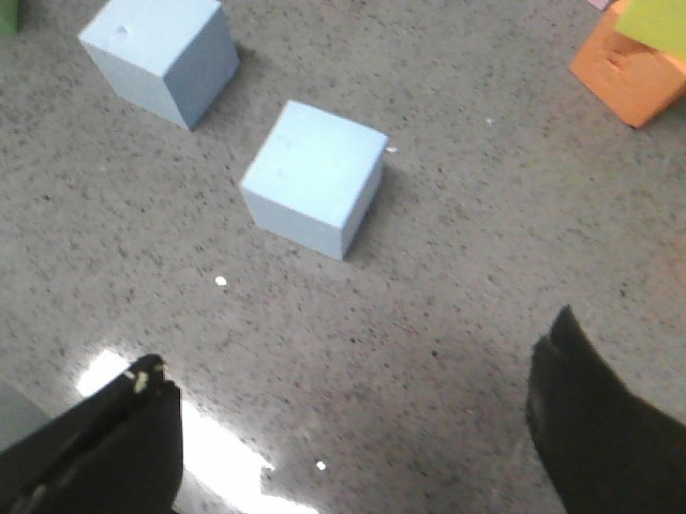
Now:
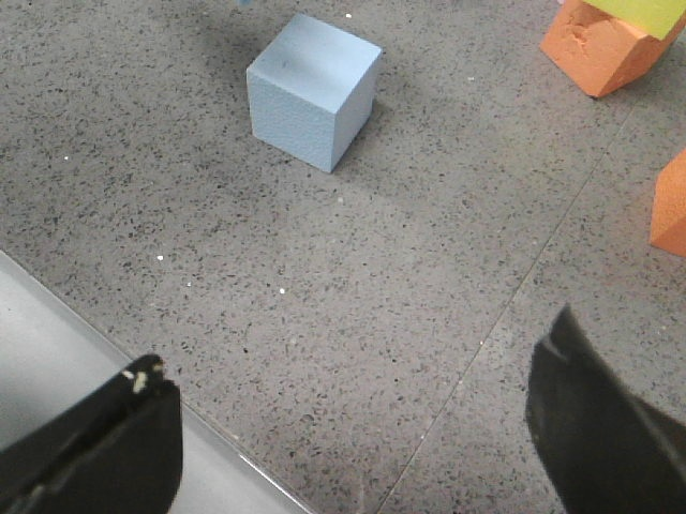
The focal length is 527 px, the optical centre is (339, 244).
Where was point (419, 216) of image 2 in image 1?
[442, 301]
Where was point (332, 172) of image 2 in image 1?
[344, 260]
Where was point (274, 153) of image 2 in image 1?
[281, 243]
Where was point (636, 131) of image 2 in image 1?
[682, 163]
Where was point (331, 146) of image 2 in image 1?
[341, 243]
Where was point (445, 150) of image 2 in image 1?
[466, 216]
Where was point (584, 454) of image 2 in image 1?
on the gripper
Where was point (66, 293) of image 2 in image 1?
hidden
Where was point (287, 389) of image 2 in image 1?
out of view
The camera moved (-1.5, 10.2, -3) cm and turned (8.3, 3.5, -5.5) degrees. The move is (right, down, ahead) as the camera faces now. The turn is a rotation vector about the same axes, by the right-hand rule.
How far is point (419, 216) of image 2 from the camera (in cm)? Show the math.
Same point in image 1: (442, 301)
Lens distortion: small
With the camera's turn undone = (442, 301) rotated by (-8.3, -3.5, 5.5) degrees = (402, 387)
Parallax in y = 387 - 216 = 171 px
Pixels from centre = 387 - 244 = 143 px
Depth = (focal length * move down - pixels from centre * move ahead) / parallax = (527 * 10.2 - 143 * (-3)) / 171 = (5375.4 - (-429)) / 171 = 5804.4 / 171 = 33.9 cm
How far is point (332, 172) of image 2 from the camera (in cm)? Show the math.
Same point in image 1: (344, 260)
Lens distortion: small
With the camera's turn undone = (344, 260) rotated by (-8.3, -3.5, 5.5) degrees = (306, 336)
Parallax in y = 336 - 172 = 164 px
Pixels from centre = 336 - 244 = 92 px
Depth = (focal length * move down - pixels from centre * move ahead) / parallax = (527 * 10.2 - 92 * (-3)) / 164 = (5375.4 - (-276)) / 164 = 5651.4 / 164 = 34.5 cm
